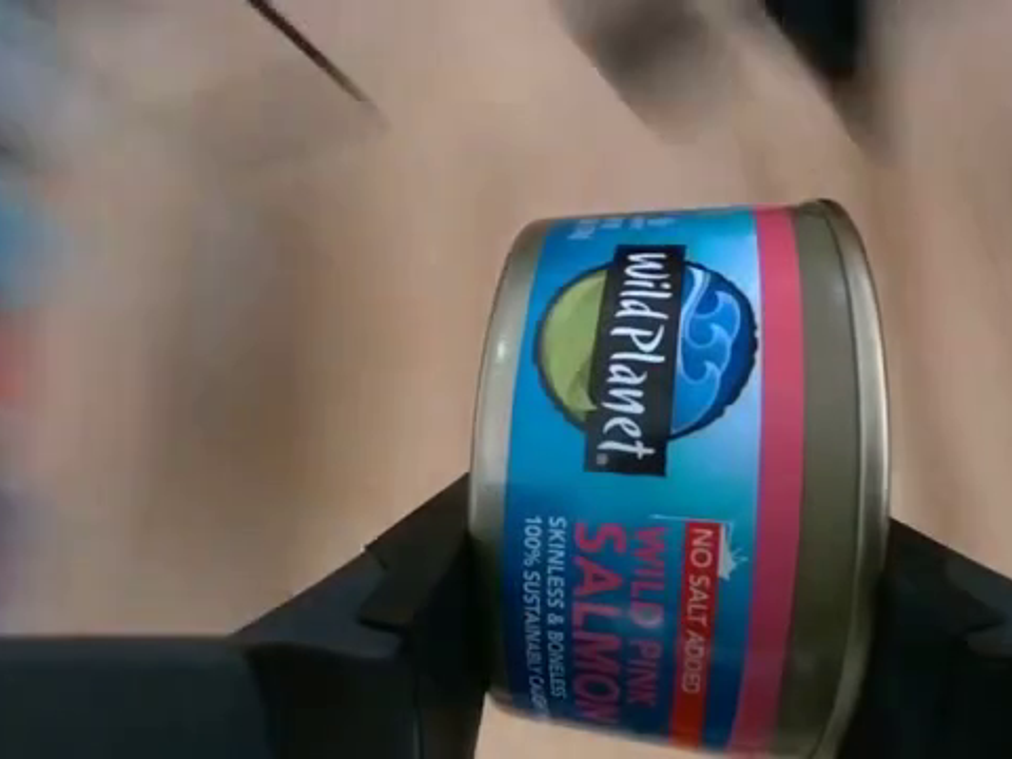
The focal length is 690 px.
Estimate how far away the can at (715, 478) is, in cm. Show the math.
Actual size ~ 4.5 cm
Edges: (471, 478), (886, 478)
Apparent size = 886 - 471 = 415 px
Depth = focal length * actual size / apparent size = 690 * 4.5 / 415 = 7.5 cm
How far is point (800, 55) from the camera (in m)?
0.347
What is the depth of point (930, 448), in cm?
29.6
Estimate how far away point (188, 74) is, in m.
0.517
